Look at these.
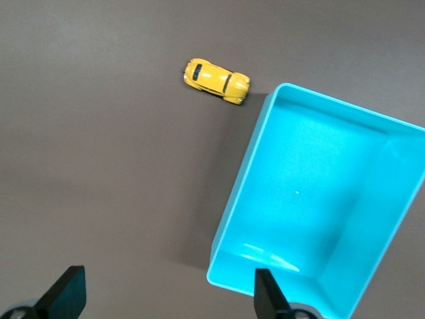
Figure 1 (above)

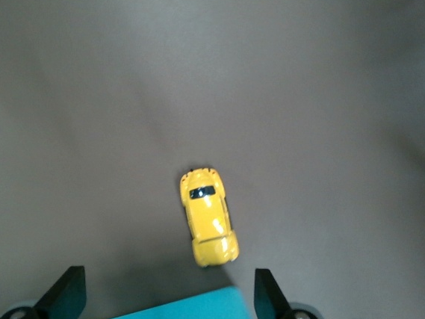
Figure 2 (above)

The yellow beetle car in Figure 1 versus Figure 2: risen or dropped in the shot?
risen
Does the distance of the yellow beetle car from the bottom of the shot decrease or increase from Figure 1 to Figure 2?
decrease
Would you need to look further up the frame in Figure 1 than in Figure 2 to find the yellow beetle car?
yes
